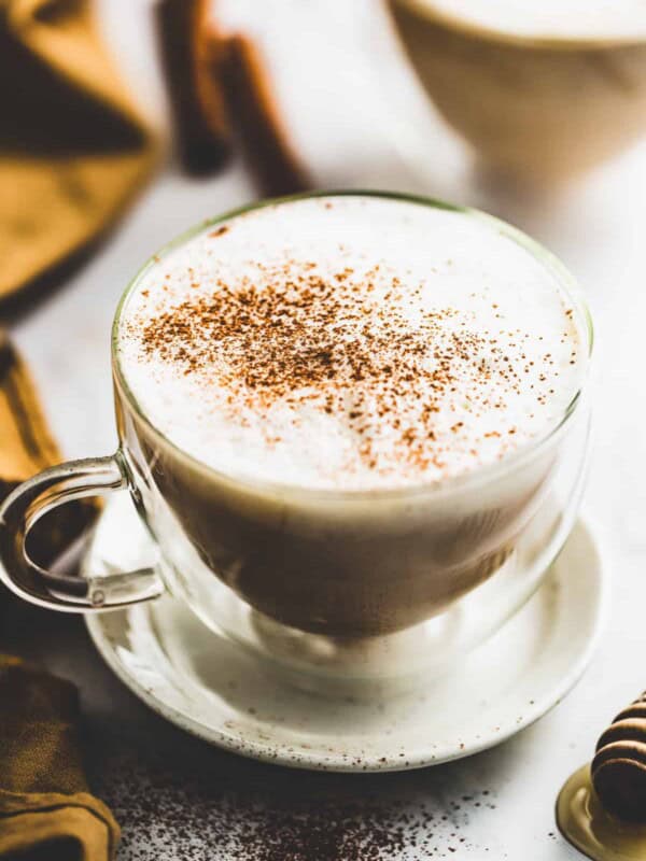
how far between the surface at (403, 658) and the latte drink near (348, 404)
1: 4 centimeters
2: 1 centimeter
3: 2 centimeters
4: 7 centimeters
4
farther from camera: the cinnamon stick near (256, 116) or the latte drink near (348, 404)?
1: the cinnamon stick
2: the latte drink
1
how far away is the white ceramic saucer near (348, 727) from the camera in this shot
1: 39 centimeters
2: 144 centimeters
3: 75 centimeters
4: 21 centimeters
1
Could you work out the distance between the white ceramic saucer near (348, 727) and the cinnamon stick near (256, 116)?
1: 76 centimeters
2: 26 centimeters
3: 45 centimeters
2
Taking depth into account, what's the distance between the surface at (186, 693) and the surface at (143, 384)?
1: 7 centimeters
2: 3 centimeters
3: 1 centimeter
4: 2 centimeters
1
How much distance separates the camera from the surface at (588, 58)?
1: 51 centimeters
2: 299 centimeters
3: 166 centimeters
4: 92 centimeters
1
